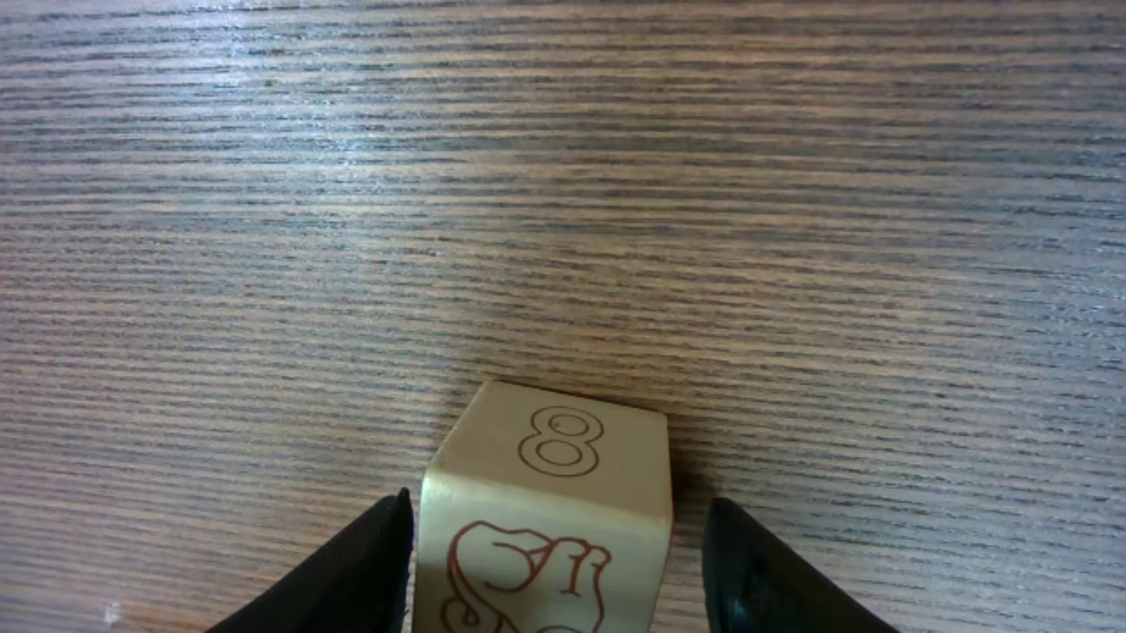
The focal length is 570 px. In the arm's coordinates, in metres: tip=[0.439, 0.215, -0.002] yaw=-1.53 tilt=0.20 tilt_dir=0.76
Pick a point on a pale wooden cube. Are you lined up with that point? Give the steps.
Pale wooden cube: at (546, 512)
Where the gripper would land: (556, 524)
Error right in the picture: about 0.002 m
Error up in the picture: about 0.017 m
Picture right, in the arm's axes = (cos(yaw), sin(yaw)) = (cos(-1.53), sin(-1.53)) = (0.041, -0.999)
Picture up, in the arm's axes = (-sin(yaw), cos(yaw)) = (0.999, 0.041)
Move = error right * picture right + error up * picture up = 0.002 * (0.041, -0.999) + 0.017 * (0.999, 0.041) = (0.017, -0.001) m
Target = tip + move = (0.439, 0.215) + (0.017, -0.001) = (0.456, 0.214) m
Length of the move = sqrt(0.017^2 + (-0.001)^2) = 0.017 m
Lined up (within 0.02 m)? 0.017 < 0.02, so yes
